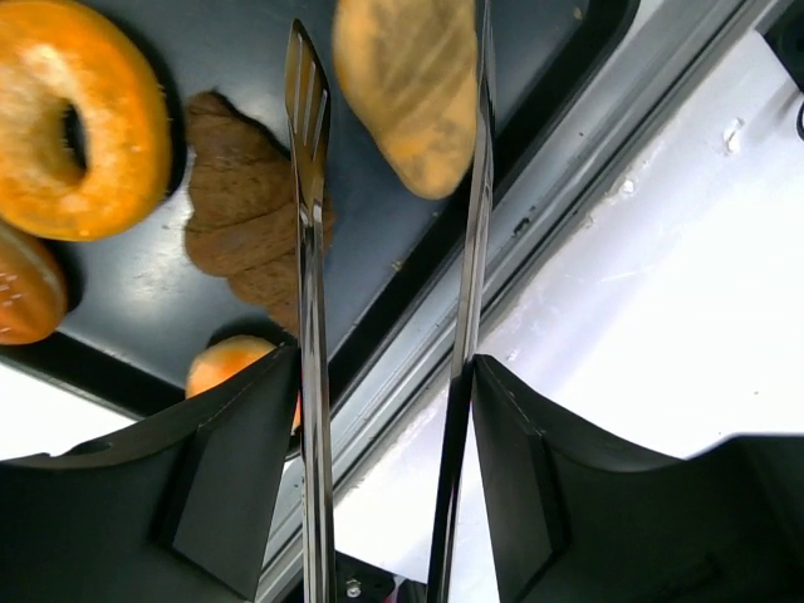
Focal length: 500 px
**To move the bagel @ column 32, row 279 toward the middle of the image, do I slide it left or right?**
Right.

**If a printed copy of the photo were rotated by 180 degrees twice, where would the orange donut @ column 65, row 57 be, left or right?**
Left.

**To extend this photo's scene beyond the bagel @ column 32, row 279, continuing away from the gripper, should I add canvas on the right or left edge?**
Left.

**To set a cup down right next to the orange donut @ column 65, row 57, which side of the image should it go on, right or left?**
Left.

